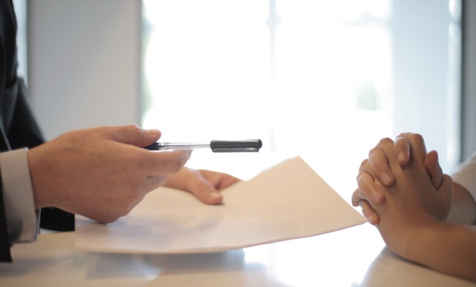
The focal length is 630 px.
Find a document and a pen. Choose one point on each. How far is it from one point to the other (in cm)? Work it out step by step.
Document: pixel (229, 220), depth ~ 62.9 cm
Pen: pixel (212, 145), depth ~ 62.2 cm
Gap across the image ~ 7.7 cm
Depth gap = 62.9 - 62.2 = 0.7 cm
Total distance = sqrt(gap across the image**2 + depth gap**2) = sqrt(7.7**2 + 0.7**2) = 7.7 cm
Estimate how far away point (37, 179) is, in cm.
56.2
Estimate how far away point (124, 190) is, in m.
0.583
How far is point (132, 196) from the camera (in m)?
0.591
